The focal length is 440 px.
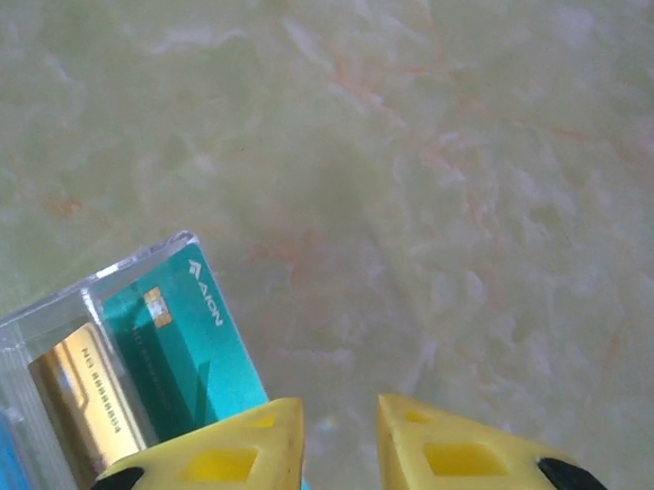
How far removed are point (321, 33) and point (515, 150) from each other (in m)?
0.101

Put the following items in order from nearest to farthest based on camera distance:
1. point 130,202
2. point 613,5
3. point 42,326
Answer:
point 42,326 < point 130,202 < point 613,5

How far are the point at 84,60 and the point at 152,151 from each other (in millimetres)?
49

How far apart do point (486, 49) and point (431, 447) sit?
0.186 metres

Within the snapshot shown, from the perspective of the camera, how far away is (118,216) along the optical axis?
17.8cm

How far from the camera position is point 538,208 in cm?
19.2

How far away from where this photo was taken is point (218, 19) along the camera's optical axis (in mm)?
190

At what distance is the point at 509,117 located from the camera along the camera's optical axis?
195 mm

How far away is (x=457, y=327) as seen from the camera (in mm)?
184

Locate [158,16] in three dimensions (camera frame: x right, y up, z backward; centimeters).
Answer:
(-7.3, 9.9, -18.8)

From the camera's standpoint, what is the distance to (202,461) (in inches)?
2.79

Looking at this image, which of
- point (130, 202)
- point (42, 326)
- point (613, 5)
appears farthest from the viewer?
point (613, 5)

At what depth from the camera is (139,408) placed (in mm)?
117

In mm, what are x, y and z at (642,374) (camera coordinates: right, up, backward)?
(137, -57, -188)

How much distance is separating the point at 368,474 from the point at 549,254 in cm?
12.1

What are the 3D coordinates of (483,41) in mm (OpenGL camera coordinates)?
(71, 93, -198)

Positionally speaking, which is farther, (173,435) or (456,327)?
(456,327)

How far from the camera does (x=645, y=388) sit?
0.614 feet

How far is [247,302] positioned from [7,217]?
101 mm

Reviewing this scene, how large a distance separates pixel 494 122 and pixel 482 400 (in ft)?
0.397

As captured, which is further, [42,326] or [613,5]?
[613,5]

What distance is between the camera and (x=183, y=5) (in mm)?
190

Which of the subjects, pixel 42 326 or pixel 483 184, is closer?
pixel 42 326
